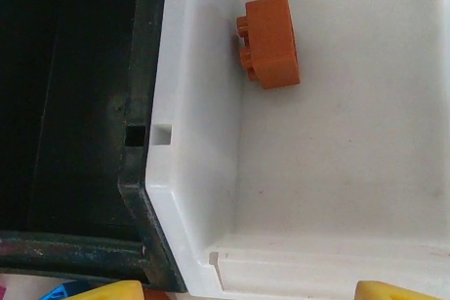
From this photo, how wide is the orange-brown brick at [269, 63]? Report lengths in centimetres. 2.3
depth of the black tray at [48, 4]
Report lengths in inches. 8.9
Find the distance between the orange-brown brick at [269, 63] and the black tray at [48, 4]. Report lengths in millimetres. 149
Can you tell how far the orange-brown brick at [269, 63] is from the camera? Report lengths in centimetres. 16.9
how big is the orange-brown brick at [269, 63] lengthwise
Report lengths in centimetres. 4.1
